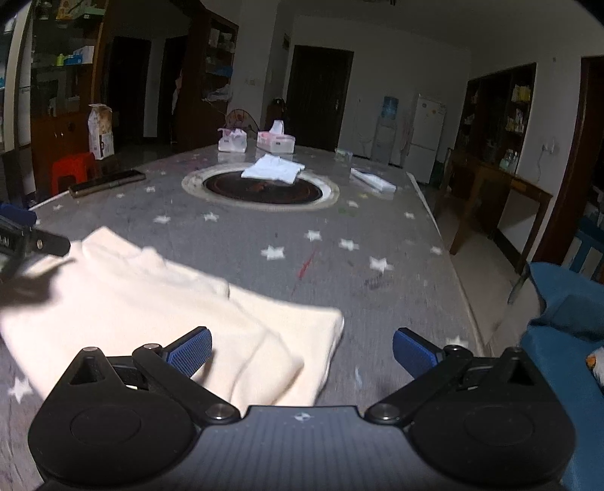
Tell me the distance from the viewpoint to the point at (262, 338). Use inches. About 6.7 inches.
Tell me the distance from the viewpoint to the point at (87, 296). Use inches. About 6.7 inches.
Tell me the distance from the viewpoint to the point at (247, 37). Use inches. About 127.5 inches.
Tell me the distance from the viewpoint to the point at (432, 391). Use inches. About 2.4 inches.
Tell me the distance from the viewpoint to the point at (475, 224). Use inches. About 114.3 inches.
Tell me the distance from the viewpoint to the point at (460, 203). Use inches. About 137.9 inches.
